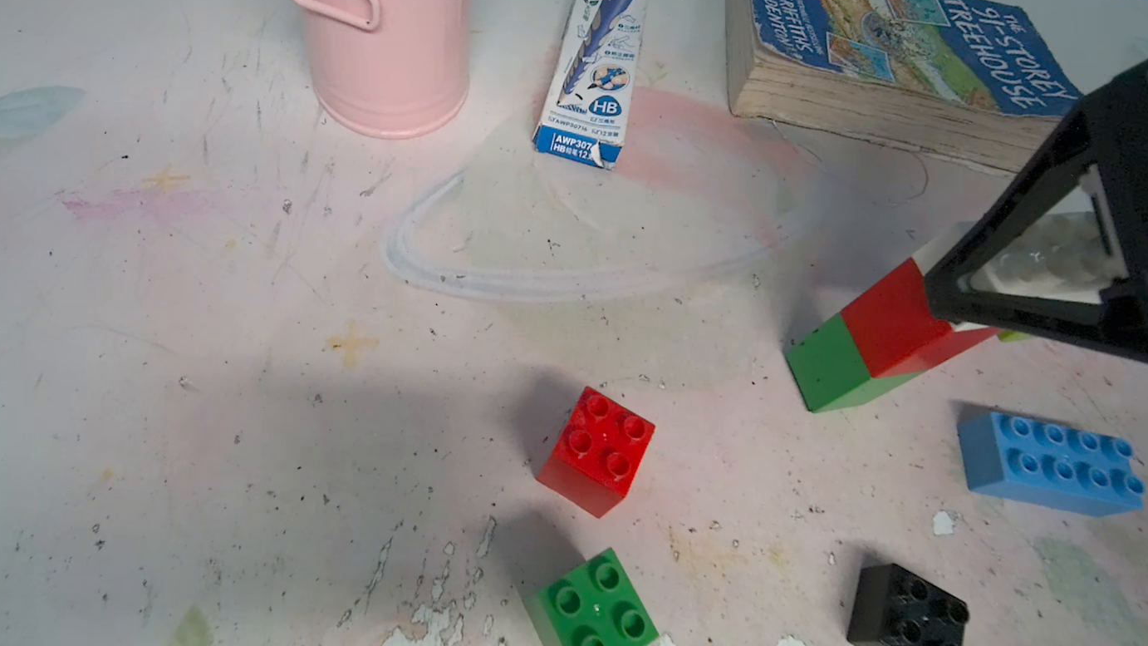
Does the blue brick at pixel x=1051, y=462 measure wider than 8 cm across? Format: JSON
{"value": false}
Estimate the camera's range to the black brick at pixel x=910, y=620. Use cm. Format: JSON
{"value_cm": 21.8}
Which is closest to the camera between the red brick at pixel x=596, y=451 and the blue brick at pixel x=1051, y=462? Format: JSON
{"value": "red brick"}
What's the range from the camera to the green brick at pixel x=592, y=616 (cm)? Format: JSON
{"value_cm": 19.5}
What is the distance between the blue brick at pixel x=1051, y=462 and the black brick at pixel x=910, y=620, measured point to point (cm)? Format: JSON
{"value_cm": 10.8}
